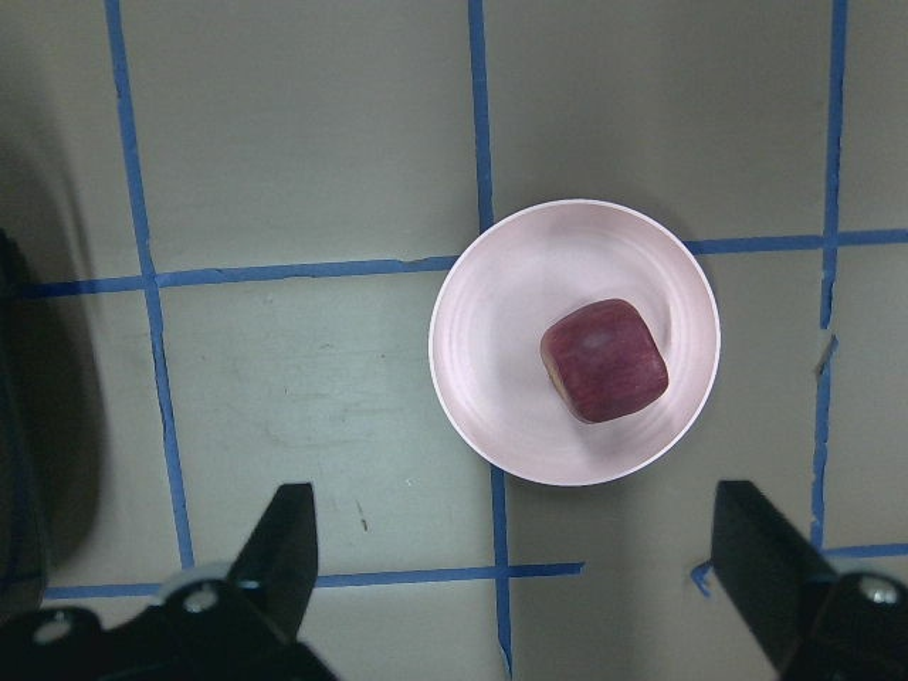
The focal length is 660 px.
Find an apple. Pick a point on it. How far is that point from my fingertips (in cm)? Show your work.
Where the fingertips would meet: at (513, 499), depth ≈ 15.9 cm
Apple: at (603, 362), depth ≈ 39.5 cm
Forward = object depth - fingertip depth = 39.5 - 15.9 = 23.6 cm
Right of the fingertips ≈ 7.1 cm
Down from the fingertips ≈ -2.4 cm
Total distance = √(forward² + right² + down²) = √(23.6² + 7.1² + (-2.4)²) = 24.8 cm
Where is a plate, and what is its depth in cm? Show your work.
Pixel: (559, 256)
Edge pixels: (429, 342), (720, 342)
Size in pixels = 720 - 429 = 291 px
Actual size ≈ 19.6 cm
Depth = focal length × actual size / size in pixels = 660 × 19.6 / 291 = 44.5 cm
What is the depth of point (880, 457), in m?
0.490
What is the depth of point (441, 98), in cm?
44.4
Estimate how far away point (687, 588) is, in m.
0.508
